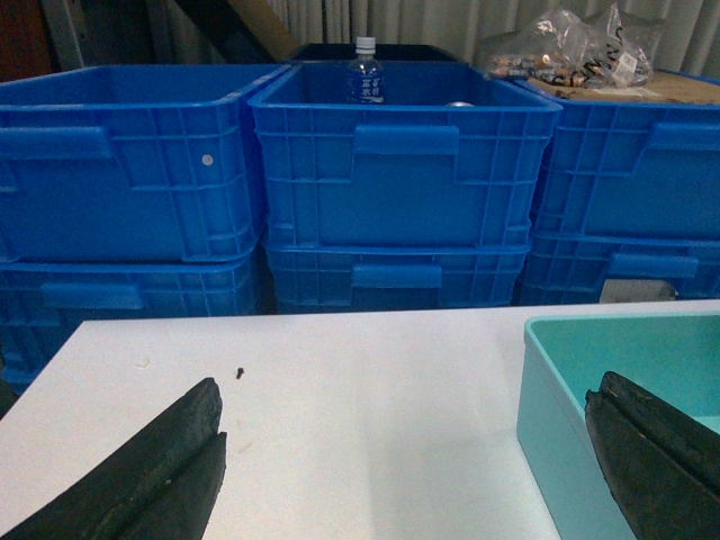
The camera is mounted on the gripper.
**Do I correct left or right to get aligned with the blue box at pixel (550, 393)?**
right

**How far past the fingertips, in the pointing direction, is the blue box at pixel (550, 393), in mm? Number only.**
132

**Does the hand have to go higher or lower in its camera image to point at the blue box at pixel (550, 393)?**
down

